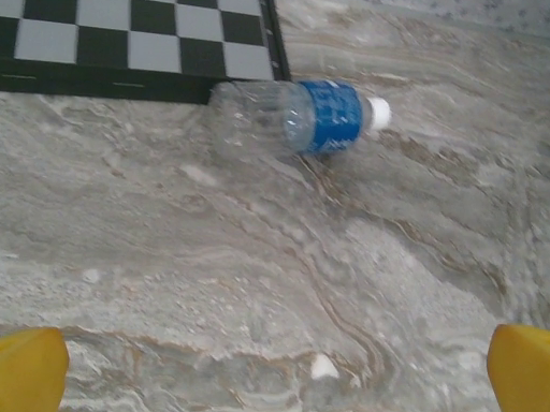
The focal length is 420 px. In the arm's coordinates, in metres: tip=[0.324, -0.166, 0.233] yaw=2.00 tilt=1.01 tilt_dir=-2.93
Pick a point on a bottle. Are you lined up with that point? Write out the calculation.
Bottle: pixel (277, 119)
Where the gripper would land if lowered vertically: (171, 405)
Gap right in the picture ≈ 0.053 m
Gap up in the picture ≈ 0.200 m
Picture right, in the arm's axes = (cos(yaw), sin(yaw)) = (cos(2.00), sin(2.00)) = (-0.416, 0.909)
Picture up, in the arm's axes = (-sin(yaw), cos(yaw)) = (-0.909, -0.416)
Move = gap right × picture right + gap up × picture up = 0.053 × (-0.416, 0.909) + 0.200 × (-0.909, -0.416) = (-0.204, -0.035) m
Target = tip + move = (0.324, -0.166) + (-0.204, -0.035) = (0.120, -0.201) m
Length of the move = √((-0.204)² + (-0.035)²) = 0.207 m
Lined up (within 0.02 m)? 0.207 ≥ 0.02, so no
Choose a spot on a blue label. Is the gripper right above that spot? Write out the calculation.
Blue label: pixel (336, 100)
Where the gripper would land if lowered vertically: (171, 405)
Gap right in the picture ≈ 0.101 m
Gap up in the picture ≈ 0.225 m
Picture right, in the arm's axes = (cos(yaw), sin(yaw)) = (cos(2.00), sin(2.00)) = (-0.416, 0.909)
Picture up, in the arm's axes = (-sin(yaw), cos(yaw)) = (-0.909, -0.416)
Move = gap right × picture right + gap up × picture up = 0.101 × (-0.416, 0.909) + 0.225 × (-0.909, -0.416) = (-0.247, -0.002) m
Target = tip + move = (0.324, -0.166) + (-0.247, -0.002) = (0.077, -0.168) m
Length of the move = √((-0.247)² + (-0.002)²) = 0.247 m
Lined up (within 0.02 m)? 0.247 ≥ 0.02, so no
